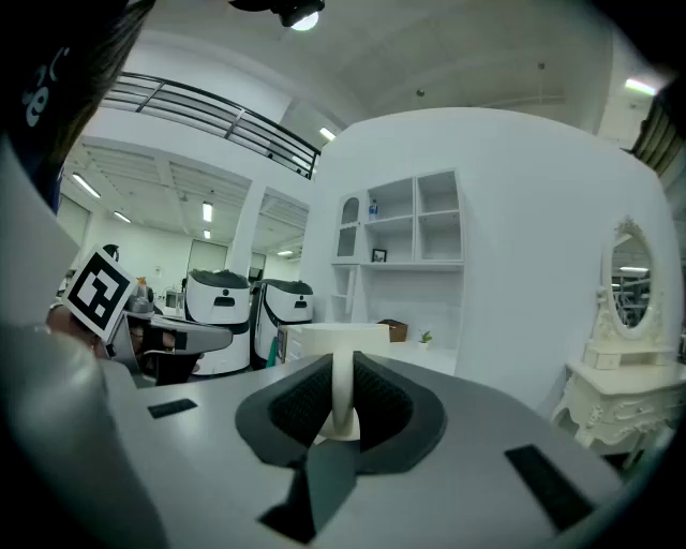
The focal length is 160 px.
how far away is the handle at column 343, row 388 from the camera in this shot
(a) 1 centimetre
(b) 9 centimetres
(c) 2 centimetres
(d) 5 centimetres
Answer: b
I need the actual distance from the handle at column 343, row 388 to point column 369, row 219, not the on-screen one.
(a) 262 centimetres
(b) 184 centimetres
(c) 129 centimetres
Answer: c
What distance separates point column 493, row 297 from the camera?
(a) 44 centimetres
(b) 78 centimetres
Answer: b
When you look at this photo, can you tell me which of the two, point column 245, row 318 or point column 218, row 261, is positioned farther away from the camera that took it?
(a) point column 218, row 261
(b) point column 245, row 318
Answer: a
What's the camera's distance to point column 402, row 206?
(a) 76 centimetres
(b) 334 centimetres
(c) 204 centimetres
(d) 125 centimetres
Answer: d
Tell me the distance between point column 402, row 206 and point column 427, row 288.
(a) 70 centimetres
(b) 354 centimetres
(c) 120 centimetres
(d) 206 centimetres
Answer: a
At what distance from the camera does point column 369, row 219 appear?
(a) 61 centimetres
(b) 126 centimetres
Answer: b
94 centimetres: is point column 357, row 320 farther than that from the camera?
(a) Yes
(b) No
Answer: a
